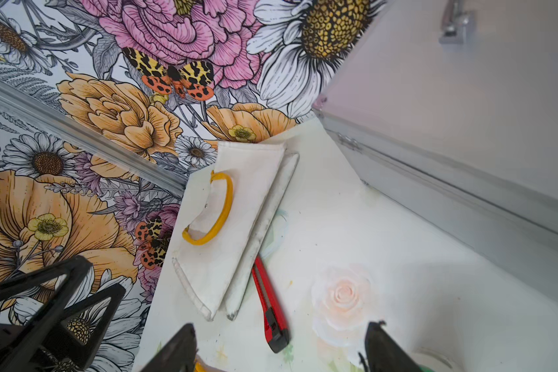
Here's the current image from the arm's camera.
### In the camera image, if the gripper moves a little to the right, is it moving away from or toward the pouch?
away from

### Which way, left or right, should a helper shove the pouch, as seen by the camera, so the gap between it and the gripper grows?
left

